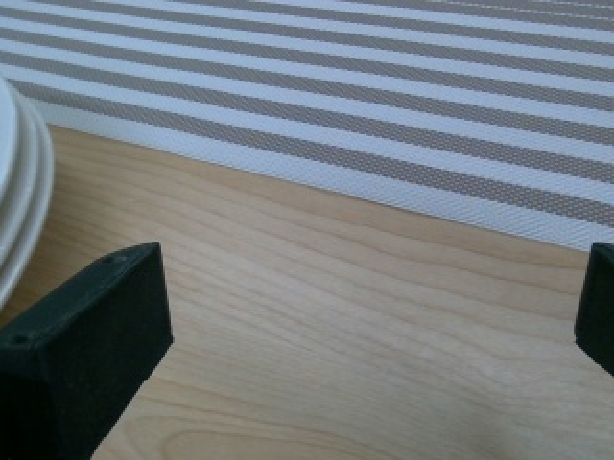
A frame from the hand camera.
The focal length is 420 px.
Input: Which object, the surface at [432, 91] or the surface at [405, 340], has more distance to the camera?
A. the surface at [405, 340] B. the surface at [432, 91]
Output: B
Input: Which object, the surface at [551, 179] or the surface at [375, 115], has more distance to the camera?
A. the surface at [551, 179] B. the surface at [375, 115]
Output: B
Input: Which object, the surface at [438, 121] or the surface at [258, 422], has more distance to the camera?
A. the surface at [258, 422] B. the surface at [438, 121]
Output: B
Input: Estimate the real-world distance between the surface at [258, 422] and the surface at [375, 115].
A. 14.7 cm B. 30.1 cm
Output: A
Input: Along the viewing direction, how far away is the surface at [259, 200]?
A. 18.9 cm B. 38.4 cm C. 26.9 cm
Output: A
